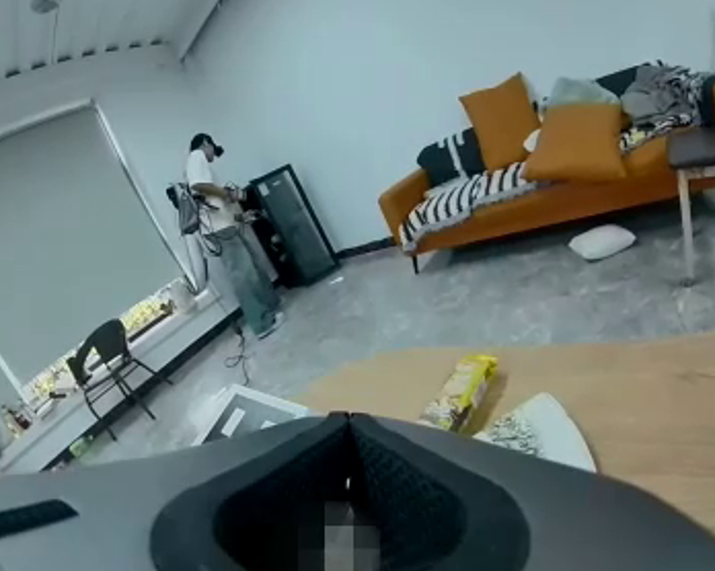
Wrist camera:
direct distance point (313, 21)–point (231, 407) (m):
2.58
direct distance point (220, 307)–point (424, 280) (m):
1.98
direct distance point (89, 226)–point (284, 296) (m):
1.86
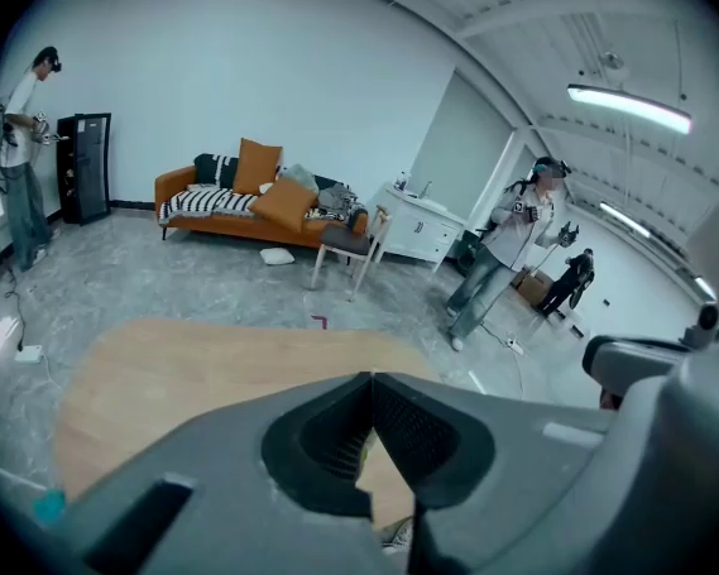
direct distance point (322, 207)–point (461, 345) (m):
1.72
direct distance point (464, 394)–point (466, 211) (m):
3.37
direct distance point (383, 212)–point (273, 140) (m):
1.29
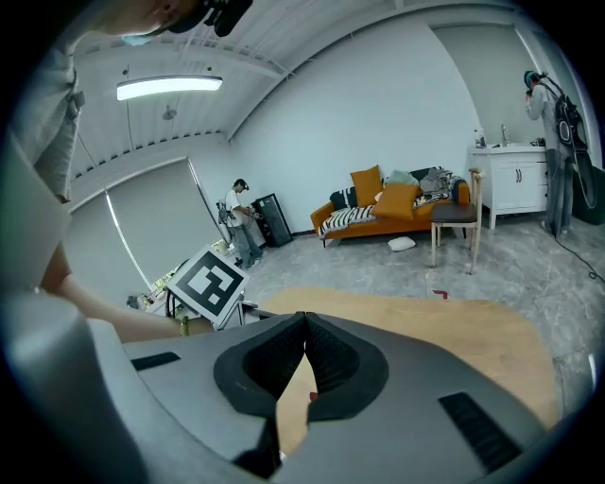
direct distance point (391, 226)–point (198, 161) (m):
3.51
direct distance point (182, 219)–point (272, 148) (m):
2.16
direct distance point (368, 121)–point (334, 200) (m):
1.20
